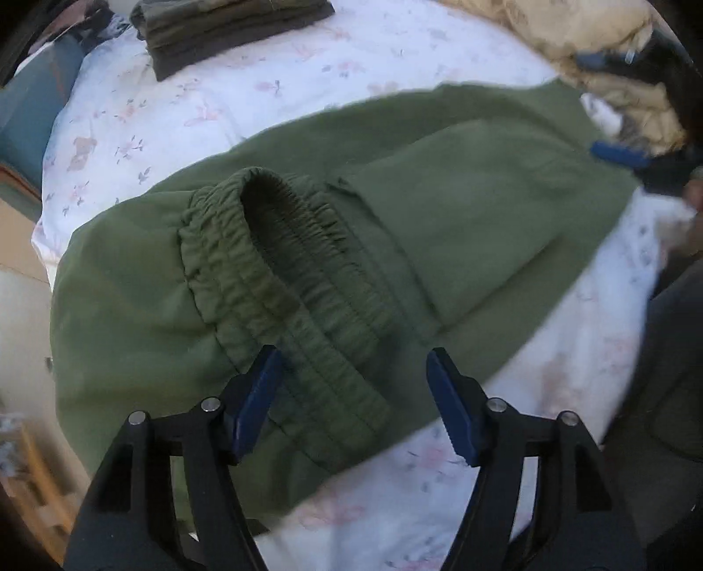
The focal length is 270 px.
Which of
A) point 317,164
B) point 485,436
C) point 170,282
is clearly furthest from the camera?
point 317,164

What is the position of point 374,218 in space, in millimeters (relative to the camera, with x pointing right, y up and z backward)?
(15, 44, -185)

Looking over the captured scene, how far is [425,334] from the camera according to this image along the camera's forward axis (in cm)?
16.6

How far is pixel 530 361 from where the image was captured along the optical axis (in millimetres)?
175

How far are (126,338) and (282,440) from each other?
9.4 cm

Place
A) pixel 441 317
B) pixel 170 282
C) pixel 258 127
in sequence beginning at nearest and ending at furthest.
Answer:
pixel 170 282 → pixel 441 317 → pixel 258 127

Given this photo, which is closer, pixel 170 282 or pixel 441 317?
pixel 170 282

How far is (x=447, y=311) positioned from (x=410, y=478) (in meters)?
0.118

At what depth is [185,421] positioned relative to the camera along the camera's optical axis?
0.063 meters

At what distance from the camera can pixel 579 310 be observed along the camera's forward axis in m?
0.191

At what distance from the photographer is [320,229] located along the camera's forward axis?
0.150m

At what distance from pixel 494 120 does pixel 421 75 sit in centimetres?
11.8

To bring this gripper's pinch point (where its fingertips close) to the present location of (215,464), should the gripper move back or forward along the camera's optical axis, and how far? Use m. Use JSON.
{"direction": "back", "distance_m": 0.081}

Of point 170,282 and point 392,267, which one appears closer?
point 170,282

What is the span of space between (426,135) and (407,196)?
0.077 meters

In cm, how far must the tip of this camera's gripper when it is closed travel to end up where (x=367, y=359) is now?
1.8

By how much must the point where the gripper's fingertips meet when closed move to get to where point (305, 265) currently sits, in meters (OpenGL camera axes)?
(-0.025, 0.044, -0.012)

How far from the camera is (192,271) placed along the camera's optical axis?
0.120m

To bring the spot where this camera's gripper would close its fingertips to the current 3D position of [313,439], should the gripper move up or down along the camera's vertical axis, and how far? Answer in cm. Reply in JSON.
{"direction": "down", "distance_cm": 3.8}

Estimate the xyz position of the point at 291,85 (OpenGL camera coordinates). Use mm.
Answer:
(-70, 225, -243)

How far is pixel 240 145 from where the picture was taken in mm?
184

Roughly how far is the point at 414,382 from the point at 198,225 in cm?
15.2

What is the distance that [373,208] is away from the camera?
18.8cm

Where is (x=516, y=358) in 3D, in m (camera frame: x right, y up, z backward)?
(0.127, -0.059, -0.175)

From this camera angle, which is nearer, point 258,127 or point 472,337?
point 472,337

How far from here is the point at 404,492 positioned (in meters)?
0.142

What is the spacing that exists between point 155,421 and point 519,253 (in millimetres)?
238
